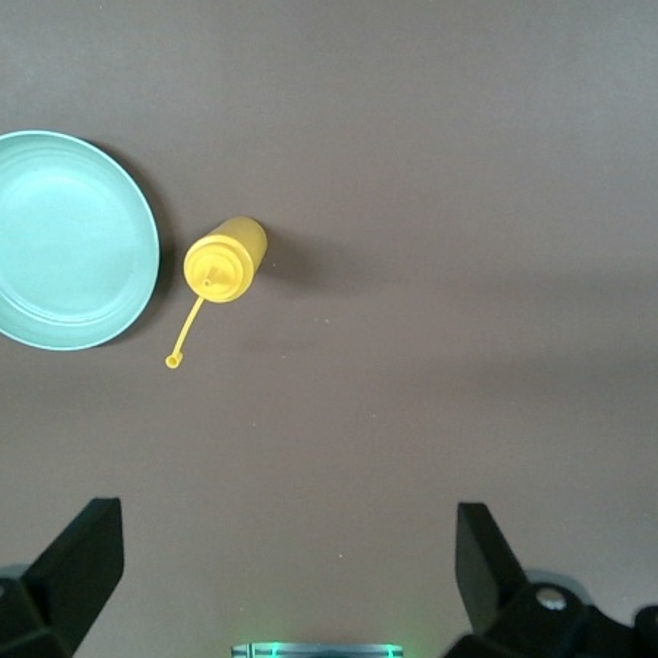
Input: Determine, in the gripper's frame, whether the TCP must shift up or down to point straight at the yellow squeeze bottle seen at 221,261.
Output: up
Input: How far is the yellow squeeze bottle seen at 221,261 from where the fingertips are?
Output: 241 mm
